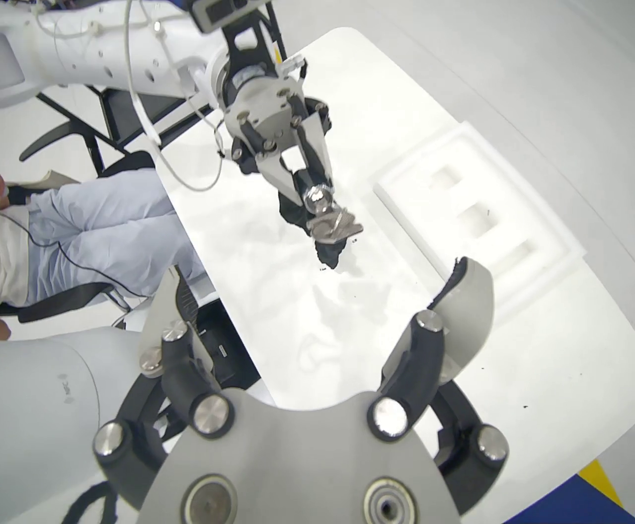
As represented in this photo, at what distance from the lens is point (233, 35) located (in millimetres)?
182

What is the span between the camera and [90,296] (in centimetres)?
54.5

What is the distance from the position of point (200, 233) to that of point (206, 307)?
0.350 metres

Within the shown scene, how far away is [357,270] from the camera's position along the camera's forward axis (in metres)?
0.458

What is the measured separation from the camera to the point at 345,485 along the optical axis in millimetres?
51

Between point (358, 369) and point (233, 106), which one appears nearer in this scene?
point (233, 106)

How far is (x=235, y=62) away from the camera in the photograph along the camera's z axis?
20.5 centimetres

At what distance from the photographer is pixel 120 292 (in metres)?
0.653

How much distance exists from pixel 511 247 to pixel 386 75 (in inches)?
17.46

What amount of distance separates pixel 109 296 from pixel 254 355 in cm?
54.7

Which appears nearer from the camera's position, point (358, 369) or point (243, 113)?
point (243, 113)

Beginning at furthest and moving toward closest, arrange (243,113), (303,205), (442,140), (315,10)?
(315,10) > (442,140) > (243,113) > (303,205)

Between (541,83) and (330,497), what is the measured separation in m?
1.699

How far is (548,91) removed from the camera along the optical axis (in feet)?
3.251

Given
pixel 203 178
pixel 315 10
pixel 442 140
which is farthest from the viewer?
pixel 315 10

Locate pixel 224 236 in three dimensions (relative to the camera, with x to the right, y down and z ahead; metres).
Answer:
(-0.204, -0.056, 0.504)

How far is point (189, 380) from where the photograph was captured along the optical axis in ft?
0.220

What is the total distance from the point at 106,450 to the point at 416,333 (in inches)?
3.76

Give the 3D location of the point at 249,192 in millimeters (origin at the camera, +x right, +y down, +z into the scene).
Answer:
(-153, -154, 511)

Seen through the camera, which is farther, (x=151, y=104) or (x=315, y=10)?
(x=315, y=10)

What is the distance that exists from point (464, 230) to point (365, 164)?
22.9cm

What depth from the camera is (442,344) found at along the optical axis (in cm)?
7.7

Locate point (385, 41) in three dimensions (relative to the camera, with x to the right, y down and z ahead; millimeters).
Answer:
(363, -1175, 1147)
